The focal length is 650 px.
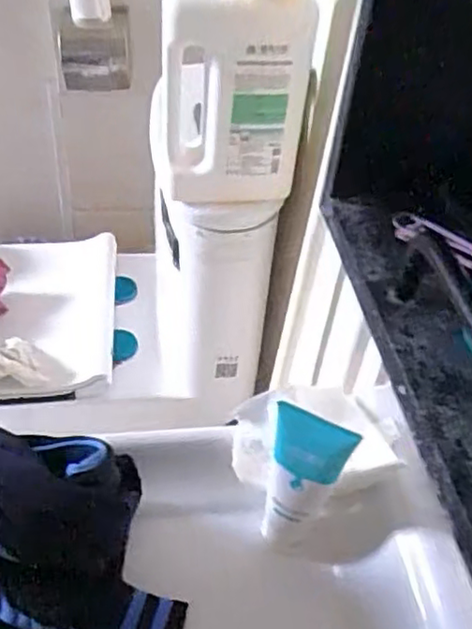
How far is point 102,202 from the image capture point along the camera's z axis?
1613 mm

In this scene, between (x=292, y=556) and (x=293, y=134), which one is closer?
(x=292, y=556)

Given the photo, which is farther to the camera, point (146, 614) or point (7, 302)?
point (7, 302)

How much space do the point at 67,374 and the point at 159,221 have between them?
0.297 metres

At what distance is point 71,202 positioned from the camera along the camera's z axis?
162.7 centimetres

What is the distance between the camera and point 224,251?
0.858m

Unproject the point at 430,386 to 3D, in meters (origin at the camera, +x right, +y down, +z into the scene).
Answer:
(0.085, 0.031, 0.291)

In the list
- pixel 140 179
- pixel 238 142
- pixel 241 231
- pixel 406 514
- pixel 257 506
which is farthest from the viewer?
pixel 140 179

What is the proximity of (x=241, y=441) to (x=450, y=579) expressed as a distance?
0.594ft

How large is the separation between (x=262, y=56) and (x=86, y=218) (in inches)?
42.89

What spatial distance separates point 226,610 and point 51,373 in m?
0.574

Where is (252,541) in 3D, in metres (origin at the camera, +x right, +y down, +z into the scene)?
(0.013, 0.187, 0.551)

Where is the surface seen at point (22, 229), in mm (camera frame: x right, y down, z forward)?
(-580, -231, 1735)

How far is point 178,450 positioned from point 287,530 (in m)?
0.112

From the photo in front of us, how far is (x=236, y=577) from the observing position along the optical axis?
0.539 meters

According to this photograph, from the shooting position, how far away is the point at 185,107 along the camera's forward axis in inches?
28.95

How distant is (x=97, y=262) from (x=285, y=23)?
2.164ft

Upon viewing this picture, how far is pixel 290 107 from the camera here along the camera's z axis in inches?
27.84

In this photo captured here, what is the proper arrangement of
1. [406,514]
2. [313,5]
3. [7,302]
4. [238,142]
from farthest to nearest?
[7,302], [238,142], [313,5], [406,514]

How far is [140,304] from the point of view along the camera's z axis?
120.5 cm

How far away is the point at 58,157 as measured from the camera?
1560 millimetres

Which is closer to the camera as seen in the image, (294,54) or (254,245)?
(294,54)

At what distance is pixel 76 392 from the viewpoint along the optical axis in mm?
1018
